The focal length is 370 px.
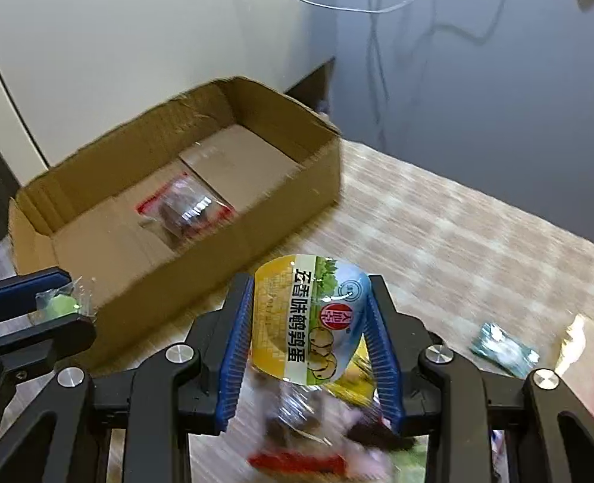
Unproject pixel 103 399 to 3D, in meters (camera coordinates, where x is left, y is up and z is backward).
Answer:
(0.043, -0.037, -0.069)

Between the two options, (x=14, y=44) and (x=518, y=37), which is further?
(x=518, y=37)

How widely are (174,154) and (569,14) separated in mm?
626

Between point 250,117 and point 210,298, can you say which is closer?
point 210,298

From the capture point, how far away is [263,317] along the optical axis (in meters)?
0.112

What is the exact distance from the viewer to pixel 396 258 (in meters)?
0.268

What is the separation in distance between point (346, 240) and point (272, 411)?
0.139 m

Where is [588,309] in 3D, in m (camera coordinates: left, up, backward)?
(-0.223, -0.062, -0.215)

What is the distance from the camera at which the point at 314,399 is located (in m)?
0.211

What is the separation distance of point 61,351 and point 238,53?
1.702 feet

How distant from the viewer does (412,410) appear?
69 mm

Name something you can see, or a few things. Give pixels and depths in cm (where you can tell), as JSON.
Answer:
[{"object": "cardboard box", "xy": [182, 245]}, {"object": "yellow quail-egg packet", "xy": [302, 322], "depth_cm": 10.7}]

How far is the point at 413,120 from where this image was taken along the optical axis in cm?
74.1

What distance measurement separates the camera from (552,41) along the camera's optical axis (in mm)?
435

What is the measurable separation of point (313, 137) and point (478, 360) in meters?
0.211

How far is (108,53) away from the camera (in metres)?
0.343

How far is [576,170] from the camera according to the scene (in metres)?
0.560

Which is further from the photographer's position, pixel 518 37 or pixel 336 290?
pixel 518 37
